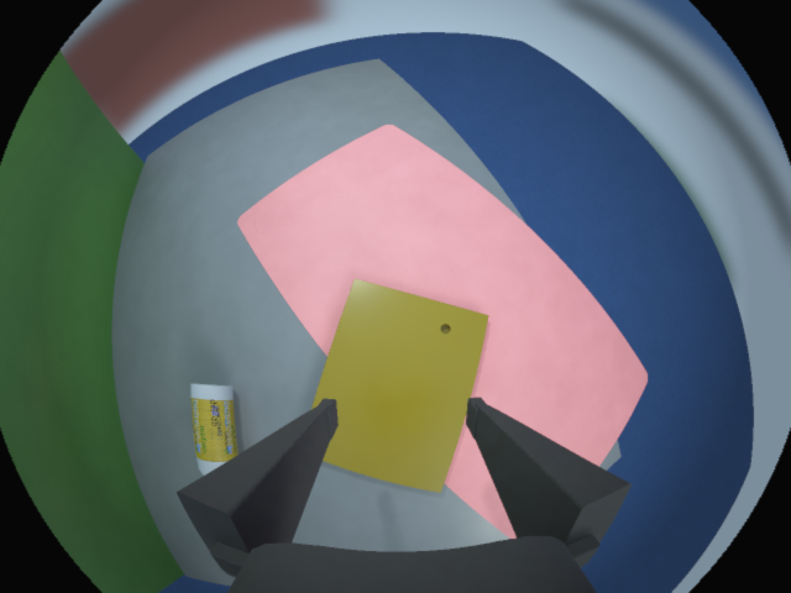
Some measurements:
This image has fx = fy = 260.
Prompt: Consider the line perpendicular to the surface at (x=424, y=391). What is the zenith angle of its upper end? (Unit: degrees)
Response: 0

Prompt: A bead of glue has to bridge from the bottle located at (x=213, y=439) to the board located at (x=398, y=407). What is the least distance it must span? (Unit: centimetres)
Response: 7.6

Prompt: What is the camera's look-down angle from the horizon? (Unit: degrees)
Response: 72

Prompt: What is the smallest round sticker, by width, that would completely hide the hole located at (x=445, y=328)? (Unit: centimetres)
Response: 1.1

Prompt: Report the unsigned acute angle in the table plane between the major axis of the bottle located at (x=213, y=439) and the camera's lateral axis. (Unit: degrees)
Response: 85

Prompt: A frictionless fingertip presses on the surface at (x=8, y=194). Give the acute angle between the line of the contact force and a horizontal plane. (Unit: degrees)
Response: 0

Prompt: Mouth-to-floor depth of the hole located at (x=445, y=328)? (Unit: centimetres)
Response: 0.6

